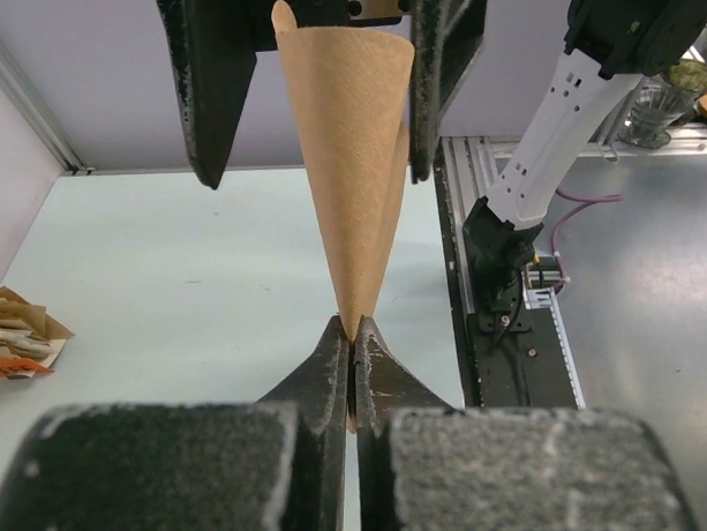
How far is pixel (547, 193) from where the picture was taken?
Approx. 0.507 m.
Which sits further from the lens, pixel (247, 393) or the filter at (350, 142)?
Pixel (247, 393).
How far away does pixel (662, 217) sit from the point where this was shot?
Approx. 0.724 m.
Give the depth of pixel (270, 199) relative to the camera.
Approx. 0.792 m.
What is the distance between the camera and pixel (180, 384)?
Approx. 0.600 m.
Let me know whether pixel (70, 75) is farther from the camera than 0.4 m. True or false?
True.
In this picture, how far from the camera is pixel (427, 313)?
Approx. 0.646 m.
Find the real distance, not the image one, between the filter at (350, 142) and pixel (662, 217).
Approx. 0.794 m.
